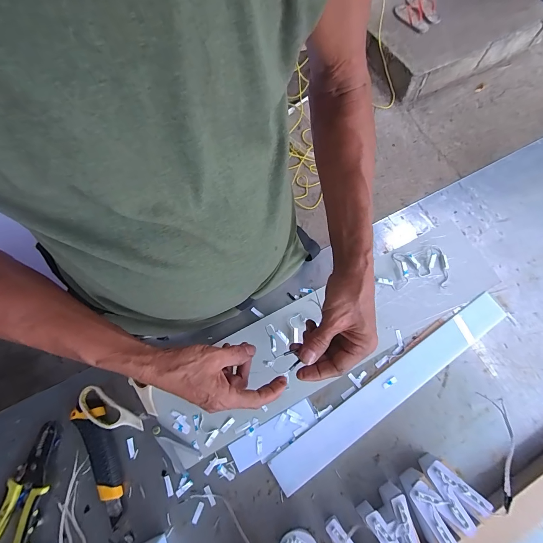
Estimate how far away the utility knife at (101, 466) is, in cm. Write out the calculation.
Edge pixels: (75, 407), (117, 523)
Real size parallel to the image plane ≈ 17.4 cm
Size in the image = √((117 − 75)² + (523 − 407)²) = 123 px
Focal length ≈ 300 px
Depth = focal length × real size ÷ size in the image = 300 × 17.4 ÷ 123 = 42.4 cm
